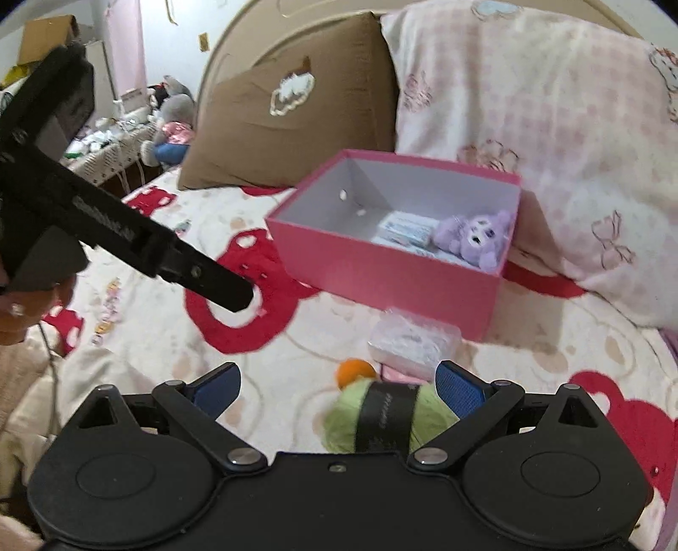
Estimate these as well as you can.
<question>Need to know if the surface at (407,112) is further from the camera than the surface at (150,97).</question>
<answer>No</answer>
<question>How far away from the viewer does the surface at (452,88) sit?</question>
<answer>37.6 cm</answer>
<question>Need the closer of the surface at (173,67) and the surface at (297,409) to the camera.</question>
<answer>The surface at (297,409)</answer>
<question>Which is the closer of the two, the surface at (595,316) or the surface at (163,103)?</question>
<answer>The surface at (595,316)</answer>
<question>How far do you reckon the surface at (452,88) is from the surface at (173,67)?</question>
<answer>148.5 cm</answer>
